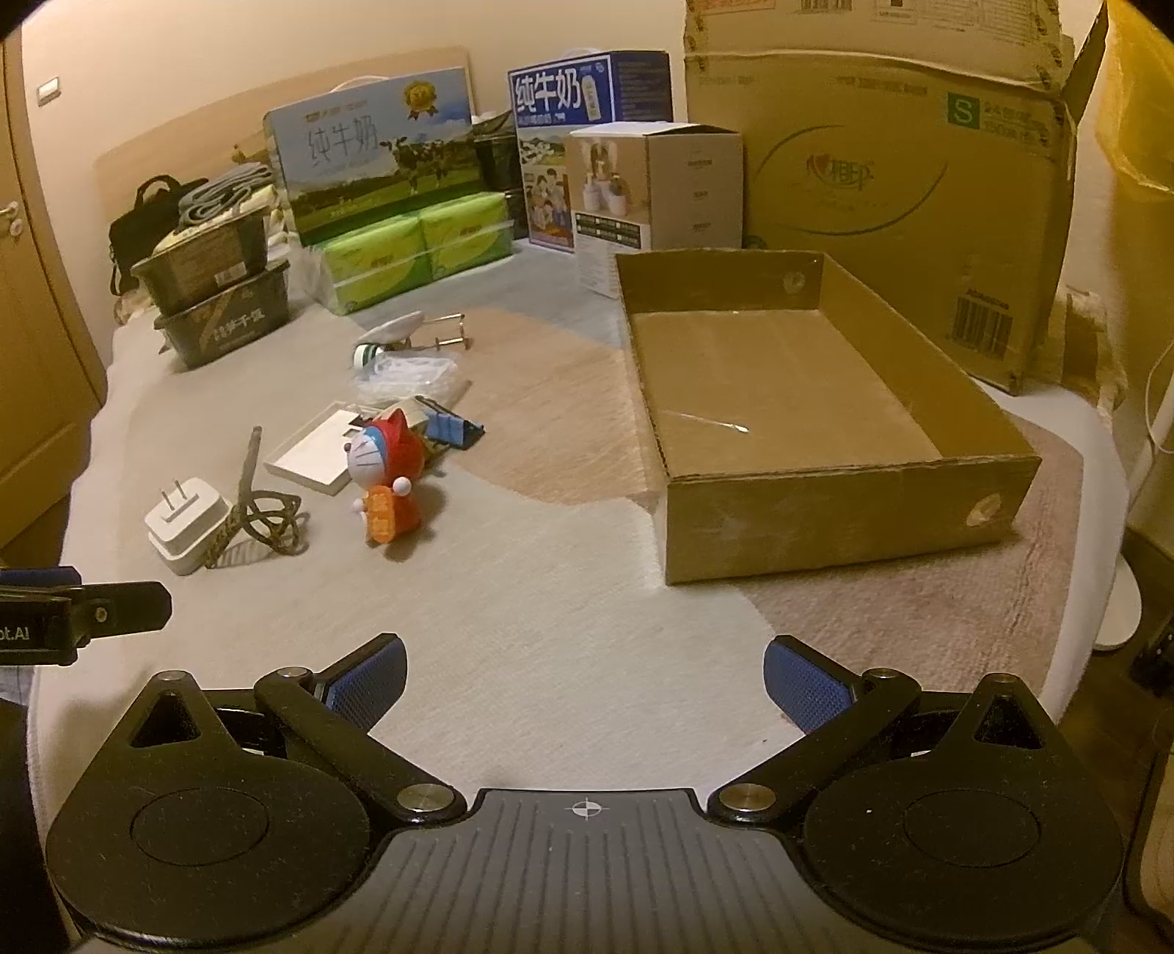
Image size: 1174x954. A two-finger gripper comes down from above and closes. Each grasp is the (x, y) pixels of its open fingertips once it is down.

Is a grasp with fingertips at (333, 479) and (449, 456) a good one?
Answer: Yes

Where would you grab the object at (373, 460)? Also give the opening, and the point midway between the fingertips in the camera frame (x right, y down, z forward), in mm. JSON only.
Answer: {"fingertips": [[329, 484], [444, 488]], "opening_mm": 78, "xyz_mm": [-114, -12, 296]}

